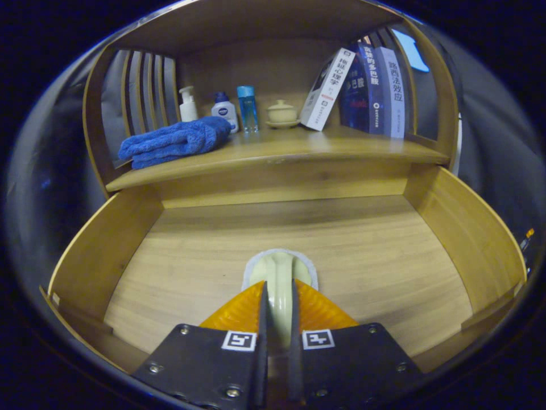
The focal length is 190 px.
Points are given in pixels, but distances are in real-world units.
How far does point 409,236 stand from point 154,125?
22.11 inches

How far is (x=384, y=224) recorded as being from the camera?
0.841 feet

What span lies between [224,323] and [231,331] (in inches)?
0.62

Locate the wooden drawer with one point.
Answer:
(100, 250)

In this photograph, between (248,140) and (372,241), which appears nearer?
(372,241)

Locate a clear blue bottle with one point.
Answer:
[247, 108]

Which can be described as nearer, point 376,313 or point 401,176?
point 376,313

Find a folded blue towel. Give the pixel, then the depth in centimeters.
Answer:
(174, 142), 23.1 centimeters

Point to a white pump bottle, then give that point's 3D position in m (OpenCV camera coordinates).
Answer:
(188,103), at (-0.223, -0.304, 0.382)

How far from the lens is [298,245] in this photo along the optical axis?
9.41 inches

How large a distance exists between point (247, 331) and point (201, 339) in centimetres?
2.6

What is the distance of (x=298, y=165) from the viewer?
28.9cm

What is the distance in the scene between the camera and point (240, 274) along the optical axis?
205 mm

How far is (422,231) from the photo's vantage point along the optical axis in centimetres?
22.7

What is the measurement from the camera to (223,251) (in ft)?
0.787

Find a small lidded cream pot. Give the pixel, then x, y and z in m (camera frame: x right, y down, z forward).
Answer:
[281,112], at (0.018, -0.243, 0.378)

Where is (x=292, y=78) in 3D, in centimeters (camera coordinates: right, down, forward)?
(5.0, -41.3, 40.8)

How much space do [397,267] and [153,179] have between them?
0.339 meters

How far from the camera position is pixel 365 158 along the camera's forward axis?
19.4 centimetres

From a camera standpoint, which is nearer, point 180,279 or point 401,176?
point 180,279

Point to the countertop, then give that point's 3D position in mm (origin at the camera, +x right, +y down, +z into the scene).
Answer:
(277, 154), at (4, -65, 202)

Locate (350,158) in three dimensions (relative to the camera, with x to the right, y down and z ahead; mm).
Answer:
(88, -62, 195)

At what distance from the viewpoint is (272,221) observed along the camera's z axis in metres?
0.290
